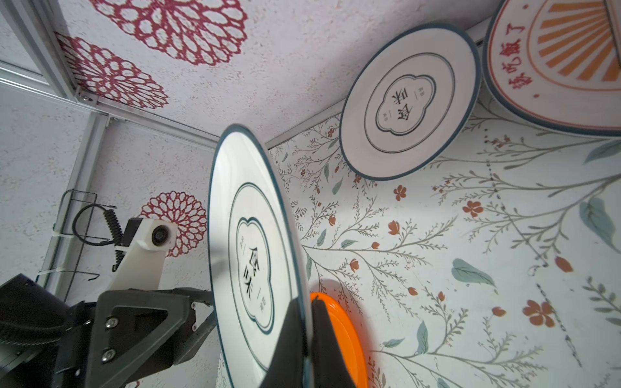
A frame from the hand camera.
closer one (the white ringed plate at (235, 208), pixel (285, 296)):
pixel (285, 296)
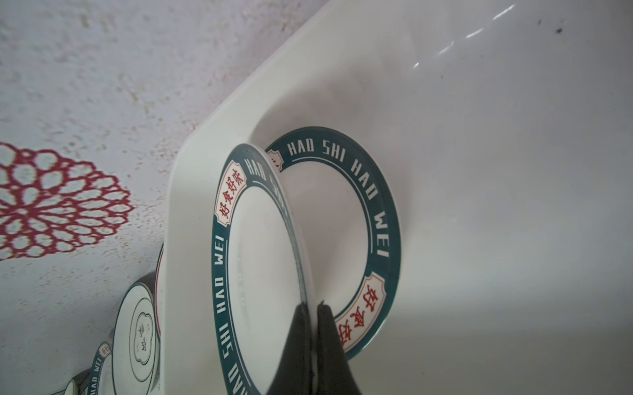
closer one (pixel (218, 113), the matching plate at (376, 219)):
the matching plate at (376, 219)
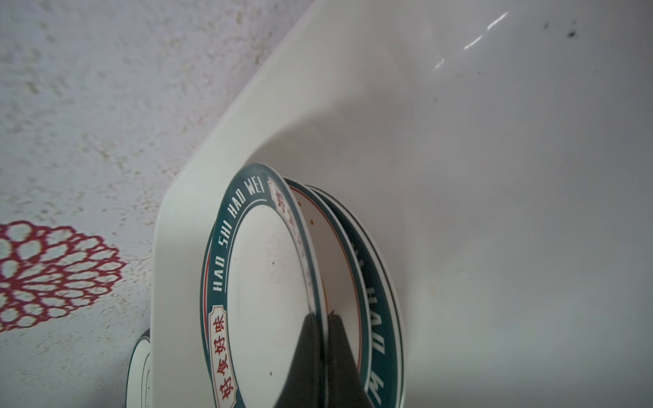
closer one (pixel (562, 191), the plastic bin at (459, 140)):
pixel (562, 191)
